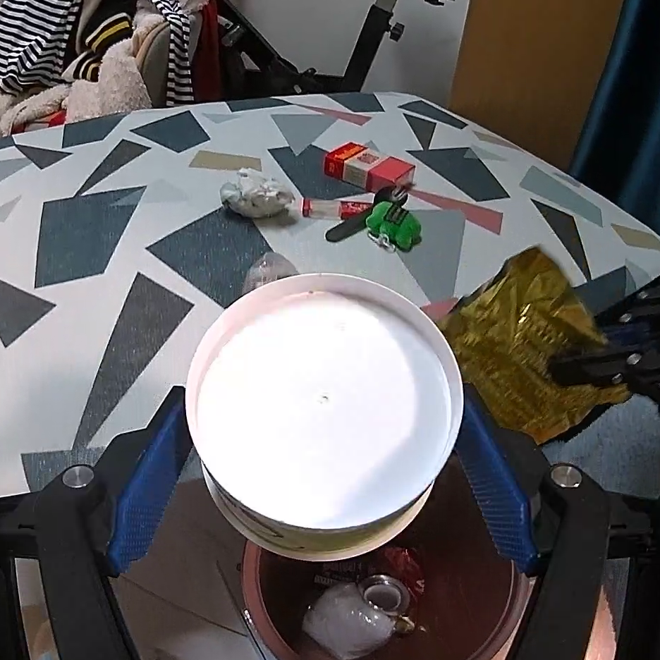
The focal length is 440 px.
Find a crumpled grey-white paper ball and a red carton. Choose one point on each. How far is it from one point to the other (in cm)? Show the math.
Crumpled grey-white paper ball: pixel (257, 193), depth ≈ 37.2 cm
Red carton: pixel (369, 165), depth ≈ 46.2 cm
Offset across the image ≈ 12.0 cm
Depth offset = 46.2 - 37.2 = 9.0 cm
Distance = sqrt(offset across the image^2 + depth offset^2) = sqrt(12.0^2 + 9.0^2) = 15.0 cm
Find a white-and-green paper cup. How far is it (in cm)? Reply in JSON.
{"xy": [324, 414], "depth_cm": 10.2}
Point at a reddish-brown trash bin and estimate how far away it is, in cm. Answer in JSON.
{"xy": [462, 618], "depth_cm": 36.1}
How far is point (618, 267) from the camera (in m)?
0.40
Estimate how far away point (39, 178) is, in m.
0.44
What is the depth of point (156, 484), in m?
0.08
